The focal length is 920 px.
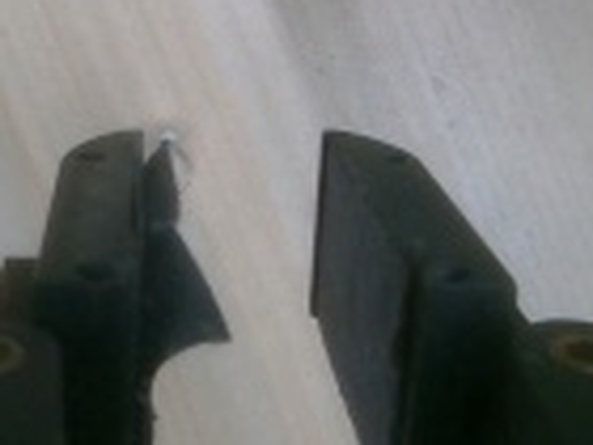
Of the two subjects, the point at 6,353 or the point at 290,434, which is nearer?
the point at 6,353

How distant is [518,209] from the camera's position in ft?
0.571

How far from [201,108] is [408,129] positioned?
0.037 m

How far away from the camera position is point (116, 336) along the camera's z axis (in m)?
0.076

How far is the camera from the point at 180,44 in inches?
6.17

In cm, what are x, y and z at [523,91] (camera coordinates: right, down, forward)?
(3.9, -2.4, 17.0)

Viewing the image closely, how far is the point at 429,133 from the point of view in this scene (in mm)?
168

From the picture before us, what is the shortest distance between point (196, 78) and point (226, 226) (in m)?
0.027

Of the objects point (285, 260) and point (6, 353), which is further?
point (285, 260)

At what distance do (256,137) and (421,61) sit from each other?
0.032 metres

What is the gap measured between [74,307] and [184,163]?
88 mm

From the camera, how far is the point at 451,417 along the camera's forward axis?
80 millimetres

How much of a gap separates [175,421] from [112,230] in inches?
3.65

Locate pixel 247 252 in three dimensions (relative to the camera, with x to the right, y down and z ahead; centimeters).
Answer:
(-0.9, 0.5, 16.5)

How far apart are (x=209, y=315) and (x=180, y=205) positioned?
2.0cm

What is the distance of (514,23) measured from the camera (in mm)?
168

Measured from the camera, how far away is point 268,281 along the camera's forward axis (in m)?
0.167

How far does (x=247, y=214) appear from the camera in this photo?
0.164 m

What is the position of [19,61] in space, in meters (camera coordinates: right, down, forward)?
(-0.048, -0.028, 0.152)

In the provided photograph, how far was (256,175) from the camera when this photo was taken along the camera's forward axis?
0.536 feet
